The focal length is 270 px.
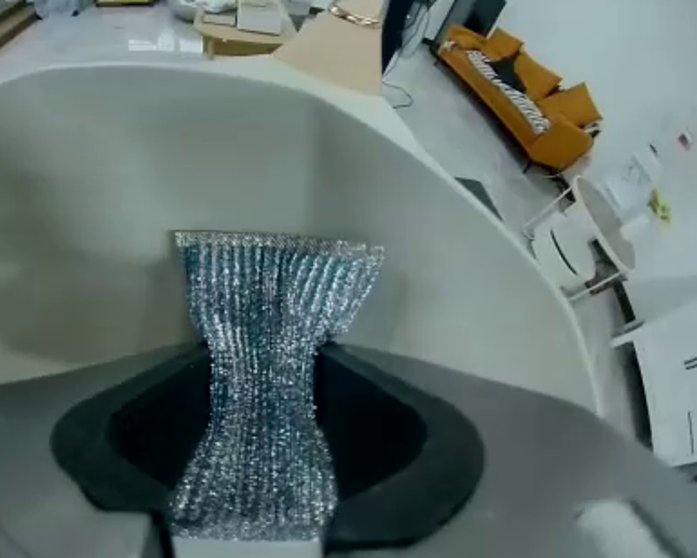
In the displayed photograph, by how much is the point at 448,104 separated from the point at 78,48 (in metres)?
3.212

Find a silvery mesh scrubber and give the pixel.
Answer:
[263,363]

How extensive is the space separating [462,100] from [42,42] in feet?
12.901

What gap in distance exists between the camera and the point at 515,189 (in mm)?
1936

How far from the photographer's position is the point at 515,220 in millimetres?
1777

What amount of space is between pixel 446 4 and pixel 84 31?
385.5 cm

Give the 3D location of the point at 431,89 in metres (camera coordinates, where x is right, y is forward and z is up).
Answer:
(0.884, 2.228, 1.692)

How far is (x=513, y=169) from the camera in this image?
205.6 cm

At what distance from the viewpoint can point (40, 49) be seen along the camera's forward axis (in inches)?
28.86

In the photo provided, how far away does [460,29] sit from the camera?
2175 mm

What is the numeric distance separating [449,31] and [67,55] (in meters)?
3.669

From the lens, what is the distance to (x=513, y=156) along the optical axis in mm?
2152

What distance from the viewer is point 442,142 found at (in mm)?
1873

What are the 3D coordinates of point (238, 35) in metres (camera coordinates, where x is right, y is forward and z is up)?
(-0.404, 0.779, 1.004)

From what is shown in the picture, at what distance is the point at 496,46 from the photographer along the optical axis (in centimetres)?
219.6
